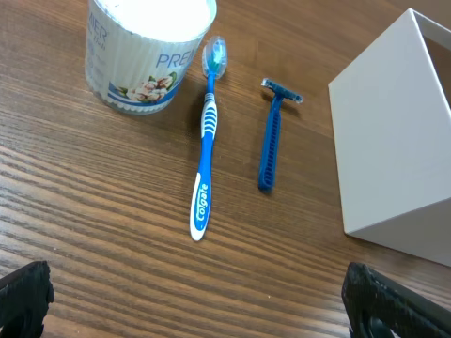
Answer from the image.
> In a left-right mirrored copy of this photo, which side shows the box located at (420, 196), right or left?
Left.
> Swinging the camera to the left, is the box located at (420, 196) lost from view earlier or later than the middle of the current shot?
Earlier.
